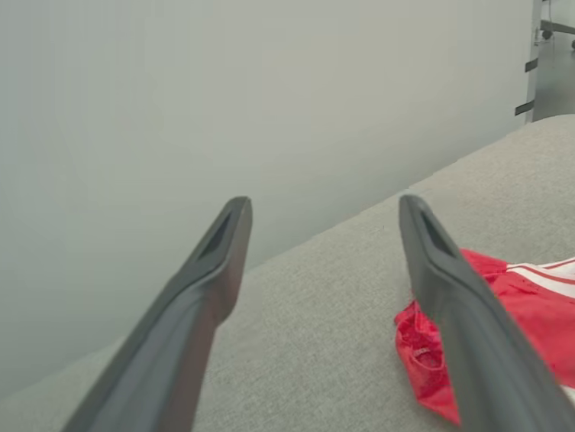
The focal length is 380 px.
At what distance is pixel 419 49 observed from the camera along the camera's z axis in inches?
24.10

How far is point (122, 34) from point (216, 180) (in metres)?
0.23

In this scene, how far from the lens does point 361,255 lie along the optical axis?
0.40 meters

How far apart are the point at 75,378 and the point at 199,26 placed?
0.42m

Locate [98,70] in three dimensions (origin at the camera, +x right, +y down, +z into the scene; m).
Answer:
(-0.235, -0.181, 0.459)

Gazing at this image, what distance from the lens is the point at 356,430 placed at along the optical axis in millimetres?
247

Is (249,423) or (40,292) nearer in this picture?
(249,423)

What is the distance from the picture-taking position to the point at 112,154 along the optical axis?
0.51 meters

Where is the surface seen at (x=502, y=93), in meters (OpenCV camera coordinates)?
(0.457, -0.258, 0.737)

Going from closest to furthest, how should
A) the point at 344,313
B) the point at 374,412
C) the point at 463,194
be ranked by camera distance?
the point at 374,412, the point at 344,313, the point at 463,194

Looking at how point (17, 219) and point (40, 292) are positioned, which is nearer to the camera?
point (17, 219)

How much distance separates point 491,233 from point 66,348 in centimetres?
62.9

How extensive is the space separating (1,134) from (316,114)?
422 millimetres

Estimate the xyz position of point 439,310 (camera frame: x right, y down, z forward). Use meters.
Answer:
(0.033, 0.020, 0.080)

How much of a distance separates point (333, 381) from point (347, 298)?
83 millimetres

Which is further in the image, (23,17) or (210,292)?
(23,17)

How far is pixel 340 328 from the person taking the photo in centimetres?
31.9

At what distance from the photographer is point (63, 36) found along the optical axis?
0.43m

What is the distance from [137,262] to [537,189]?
1.840 feet

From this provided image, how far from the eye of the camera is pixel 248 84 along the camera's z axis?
532 millimetres

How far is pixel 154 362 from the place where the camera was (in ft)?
0.21

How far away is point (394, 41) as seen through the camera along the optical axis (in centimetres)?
58.9

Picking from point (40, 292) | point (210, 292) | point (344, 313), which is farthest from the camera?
point (40, 292)
